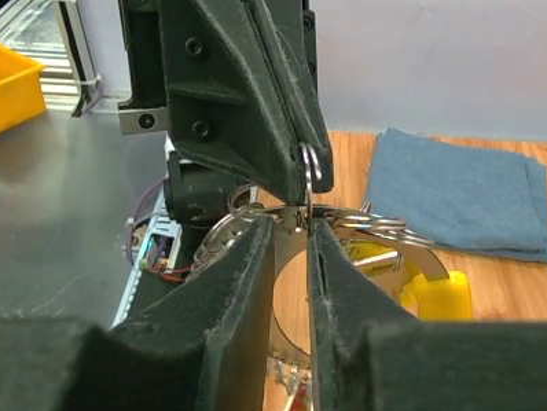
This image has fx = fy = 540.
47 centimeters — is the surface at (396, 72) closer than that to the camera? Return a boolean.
false
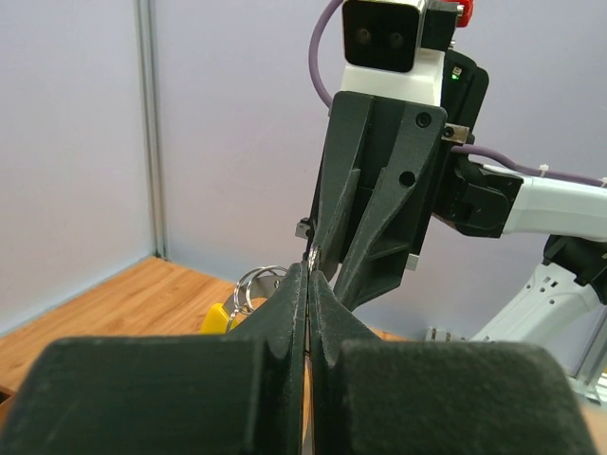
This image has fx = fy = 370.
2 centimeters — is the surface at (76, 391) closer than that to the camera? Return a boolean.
false
